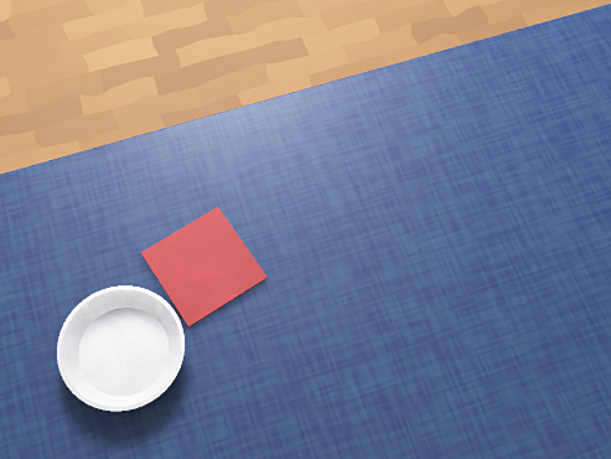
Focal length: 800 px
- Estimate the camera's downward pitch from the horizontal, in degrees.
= 67
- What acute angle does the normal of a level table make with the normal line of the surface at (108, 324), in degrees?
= 0
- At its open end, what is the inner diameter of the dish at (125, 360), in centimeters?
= 11.7
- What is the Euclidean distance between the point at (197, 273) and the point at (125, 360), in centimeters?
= 11.5
